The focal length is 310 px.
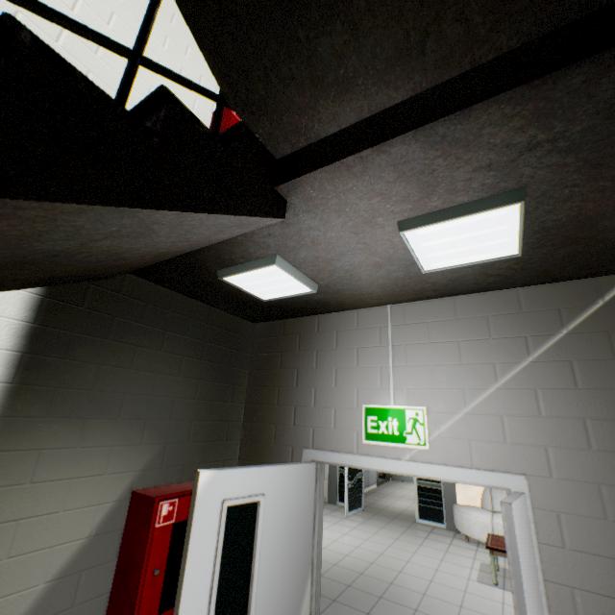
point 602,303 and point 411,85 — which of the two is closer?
point 411,85

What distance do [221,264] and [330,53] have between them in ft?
4.48

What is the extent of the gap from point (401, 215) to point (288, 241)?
0.62m

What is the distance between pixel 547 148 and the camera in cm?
106

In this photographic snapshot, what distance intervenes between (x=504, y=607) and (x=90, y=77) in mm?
7693

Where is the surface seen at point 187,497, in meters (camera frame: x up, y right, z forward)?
(-1.31, -0.82, 2.12)

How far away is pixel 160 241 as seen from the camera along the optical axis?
1258 millimetres

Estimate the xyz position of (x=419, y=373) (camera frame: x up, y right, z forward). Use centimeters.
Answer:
(-49, 84, 230)

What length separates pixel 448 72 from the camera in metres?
0.99

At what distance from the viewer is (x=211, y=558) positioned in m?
1.79

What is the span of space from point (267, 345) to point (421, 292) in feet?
5.27

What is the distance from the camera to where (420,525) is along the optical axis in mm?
7695

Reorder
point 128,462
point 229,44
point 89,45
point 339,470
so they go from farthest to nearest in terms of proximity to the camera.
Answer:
point 339,470, point 89,45, point 128,462, point 229,44

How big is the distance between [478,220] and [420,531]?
329 inches

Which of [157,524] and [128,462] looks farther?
[128,462]

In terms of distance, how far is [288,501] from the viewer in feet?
7.27

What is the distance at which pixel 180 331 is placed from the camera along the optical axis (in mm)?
2562

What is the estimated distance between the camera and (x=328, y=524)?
7.38m

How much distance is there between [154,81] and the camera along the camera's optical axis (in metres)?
2.66

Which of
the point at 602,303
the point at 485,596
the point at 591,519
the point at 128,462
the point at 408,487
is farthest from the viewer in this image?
the point at 408,487

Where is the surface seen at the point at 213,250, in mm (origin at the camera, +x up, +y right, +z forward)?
(348, -571, 1873)

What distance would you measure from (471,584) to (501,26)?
23.0 feet

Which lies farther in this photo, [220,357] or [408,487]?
[408,487]
